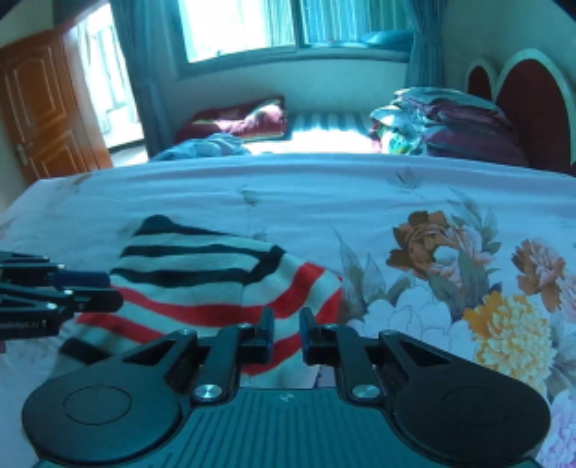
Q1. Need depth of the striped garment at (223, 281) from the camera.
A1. 0.211 m.

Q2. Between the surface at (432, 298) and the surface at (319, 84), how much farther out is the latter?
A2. 1.286 m.

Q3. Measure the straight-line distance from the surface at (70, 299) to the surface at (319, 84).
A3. 1.800 m.

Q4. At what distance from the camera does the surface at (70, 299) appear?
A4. 0.134 m.

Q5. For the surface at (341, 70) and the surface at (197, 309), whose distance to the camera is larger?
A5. The surface at (341, 70).

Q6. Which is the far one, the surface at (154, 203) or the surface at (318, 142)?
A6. The surface at (318, 142).

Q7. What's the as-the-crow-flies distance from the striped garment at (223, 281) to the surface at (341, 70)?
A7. 1.742 m.

